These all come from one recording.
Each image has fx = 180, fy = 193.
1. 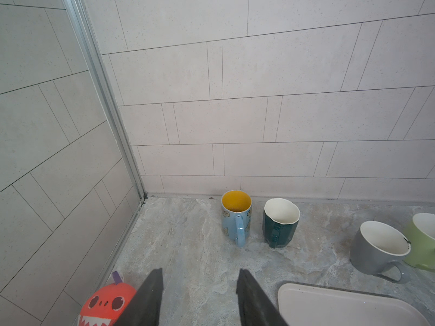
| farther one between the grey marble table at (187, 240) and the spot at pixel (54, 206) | The grey marble table at (187, 240). |
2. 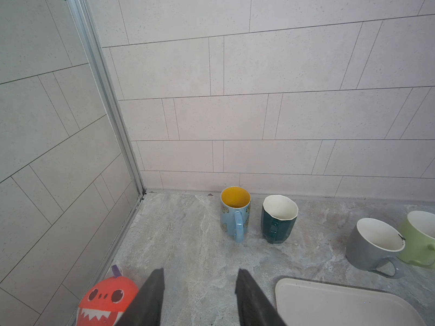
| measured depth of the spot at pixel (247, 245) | 51.6 centimeters. |
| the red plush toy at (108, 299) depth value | 31.7 centimeters. |
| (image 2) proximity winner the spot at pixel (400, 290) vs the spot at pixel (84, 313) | The spot at pixel (84, 313). |
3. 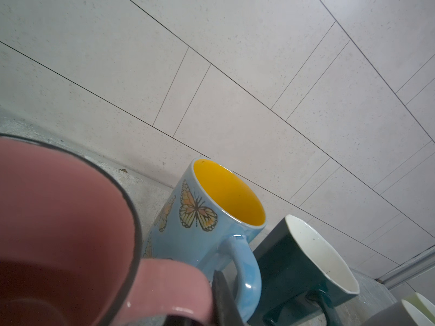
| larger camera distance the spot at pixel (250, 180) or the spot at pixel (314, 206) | The spot at pixel (314, 206). |
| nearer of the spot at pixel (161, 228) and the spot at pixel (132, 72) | The spot at pixel (161, 228). |
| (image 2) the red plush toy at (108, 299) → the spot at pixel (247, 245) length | 35.5 centimeters. |
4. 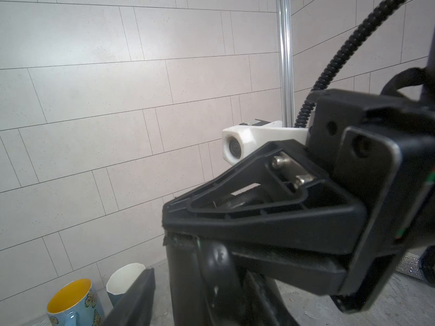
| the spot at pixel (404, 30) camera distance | 50.7 centimeters. |
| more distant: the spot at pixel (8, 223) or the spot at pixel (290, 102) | The spot at pixel (290, 102). |
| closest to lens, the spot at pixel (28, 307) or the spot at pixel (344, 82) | The spot at pixel (28, 307). |
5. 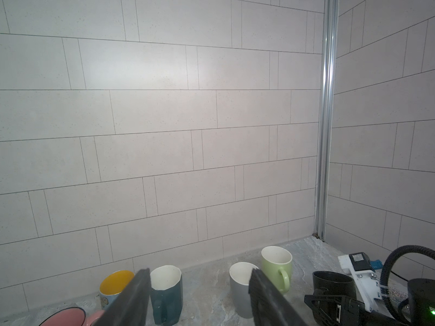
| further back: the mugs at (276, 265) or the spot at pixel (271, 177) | The spot at pixel (271, 177). |
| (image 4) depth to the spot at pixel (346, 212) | 6.8 centimeters. |
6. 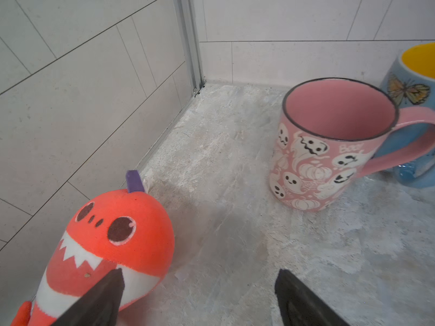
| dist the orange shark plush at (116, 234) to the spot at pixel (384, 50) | 47.7 centimeters. |
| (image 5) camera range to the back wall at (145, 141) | 56.6 centimeters. |
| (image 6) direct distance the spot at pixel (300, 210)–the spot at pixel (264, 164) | 8.2 centimeters. |
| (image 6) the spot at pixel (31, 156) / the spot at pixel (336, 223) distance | 39.3 centimeters. |
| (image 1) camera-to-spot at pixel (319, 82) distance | 50.3 centimeters. |
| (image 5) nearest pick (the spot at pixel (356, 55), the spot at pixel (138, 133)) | The spot at pixel (138, 133). |
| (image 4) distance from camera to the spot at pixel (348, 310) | 10.3 centimeters. |
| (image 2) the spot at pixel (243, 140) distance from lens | 60.8 centimeters. |
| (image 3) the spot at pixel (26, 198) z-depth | 7.2 centimeters. |
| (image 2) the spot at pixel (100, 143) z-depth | 52.0 centimeters. |
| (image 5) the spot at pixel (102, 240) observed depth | 54.0 centimeters. |
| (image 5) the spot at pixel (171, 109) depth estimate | 58.8 centimeters. |
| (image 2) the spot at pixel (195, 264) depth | 47.0 centimeters. |
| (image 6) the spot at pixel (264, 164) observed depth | 29.5 centimeters. |
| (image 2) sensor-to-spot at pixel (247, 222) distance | 53.2 centimeters. |
